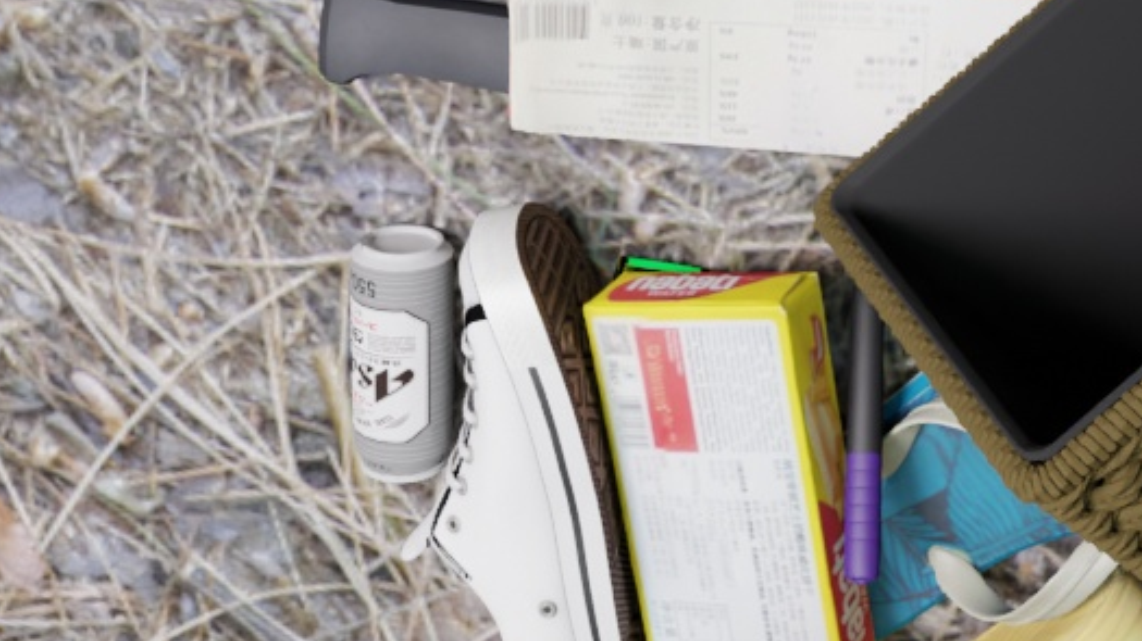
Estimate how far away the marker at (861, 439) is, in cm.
83.7
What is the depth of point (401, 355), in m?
0.852
